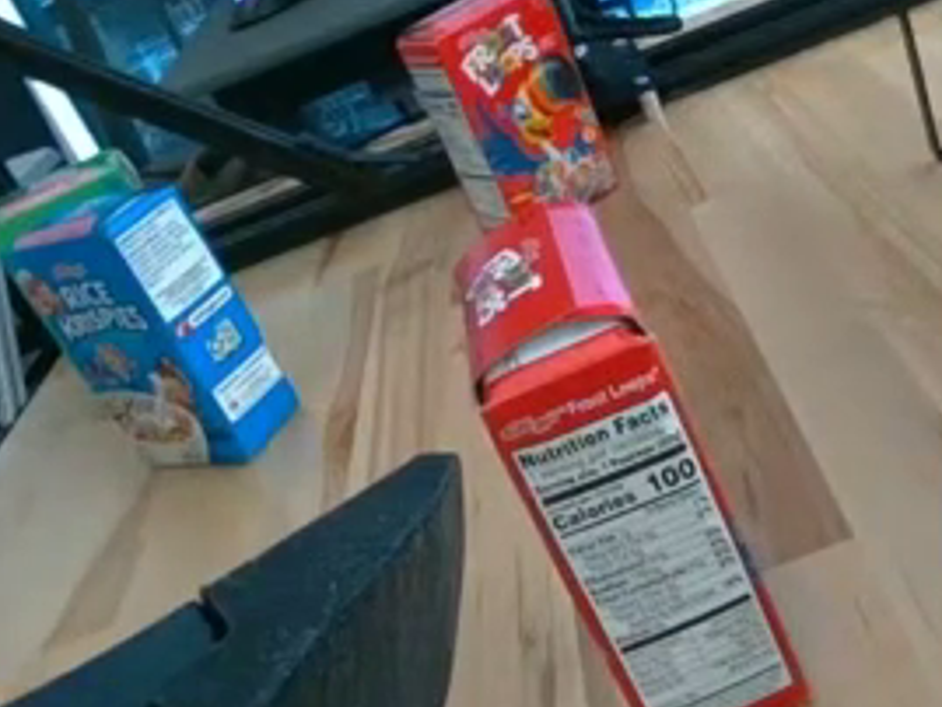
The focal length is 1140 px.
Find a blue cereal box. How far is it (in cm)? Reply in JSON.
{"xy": [117, 271], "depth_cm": 46.8}
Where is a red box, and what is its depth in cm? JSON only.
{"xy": [583, 404], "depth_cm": 23.5}
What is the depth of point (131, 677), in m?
0.064
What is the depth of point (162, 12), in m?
1.645
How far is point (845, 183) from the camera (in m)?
0.548
